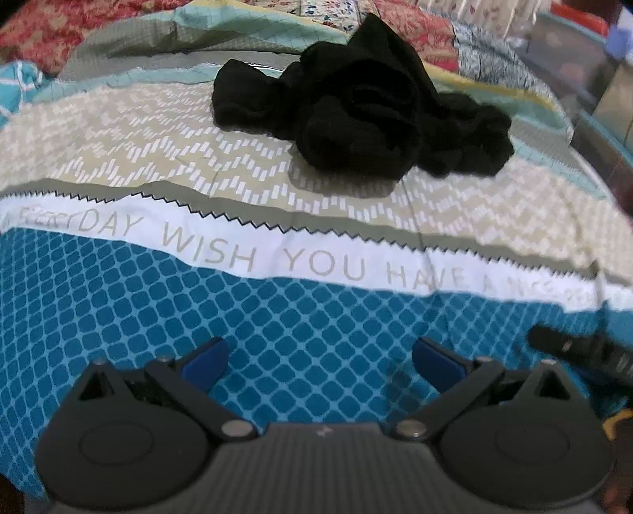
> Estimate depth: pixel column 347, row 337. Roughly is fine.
7 inches.
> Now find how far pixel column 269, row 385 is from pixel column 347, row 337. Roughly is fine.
The distance is about 2 inches.
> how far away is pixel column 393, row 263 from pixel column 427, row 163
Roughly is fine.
Approximately 6 inches.
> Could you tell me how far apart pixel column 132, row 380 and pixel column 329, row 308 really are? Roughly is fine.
Looks like 5 inches.
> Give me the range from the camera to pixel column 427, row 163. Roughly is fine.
12 inches.
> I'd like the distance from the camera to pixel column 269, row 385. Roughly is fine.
Pixel column 269, row 385 sits about 6 inches away.
